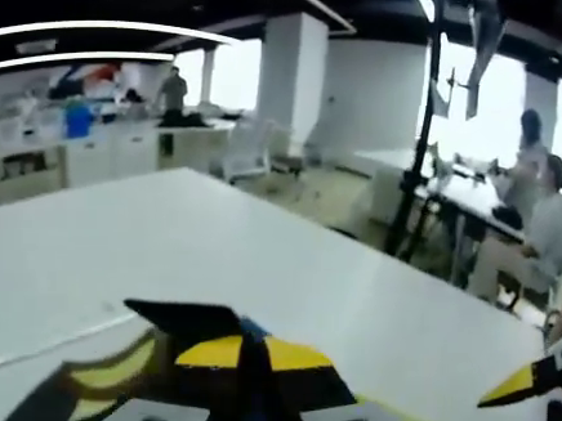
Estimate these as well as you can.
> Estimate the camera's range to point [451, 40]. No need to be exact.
298 cm
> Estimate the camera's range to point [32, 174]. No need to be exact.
286 cm
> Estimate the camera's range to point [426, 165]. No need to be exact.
70 cm
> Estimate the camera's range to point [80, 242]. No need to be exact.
41 cm
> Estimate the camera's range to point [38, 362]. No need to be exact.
18 cm
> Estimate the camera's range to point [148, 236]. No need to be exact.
48 cm
